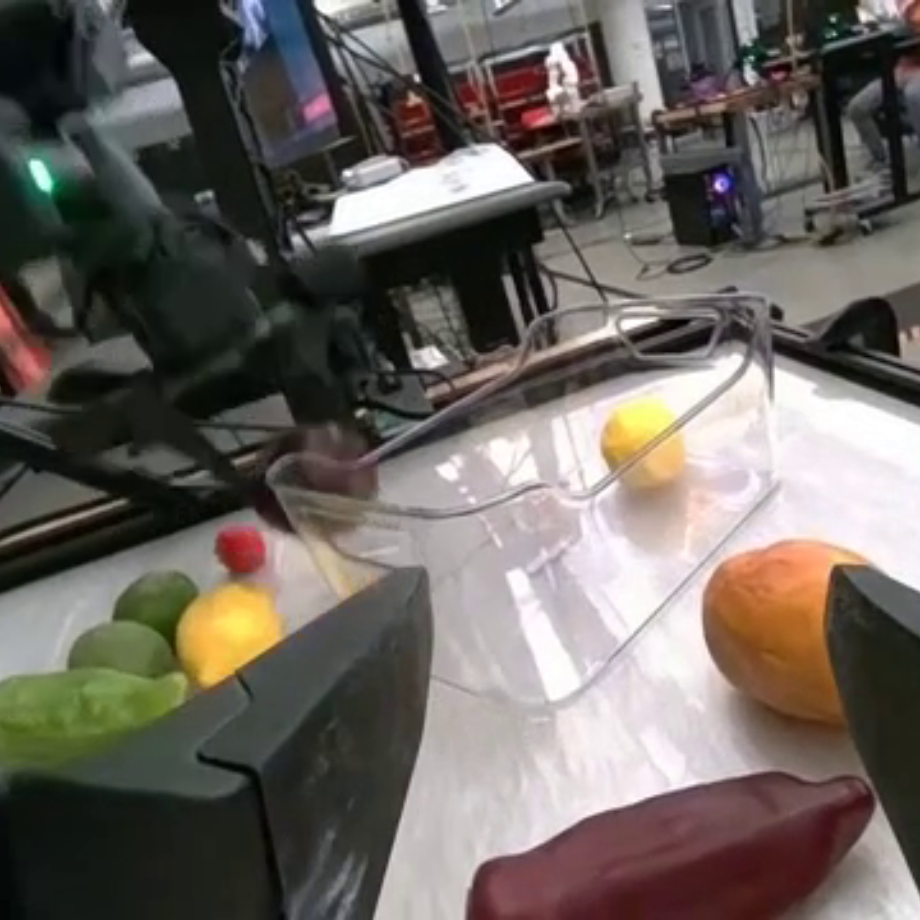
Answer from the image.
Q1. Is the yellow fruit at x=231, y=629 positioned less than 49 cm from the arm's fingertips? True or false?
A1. true

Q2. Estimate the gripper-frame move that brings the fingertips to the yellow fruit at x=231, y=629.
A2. 17.3 cm left; 17.1 cm down; 27.2 cm forward

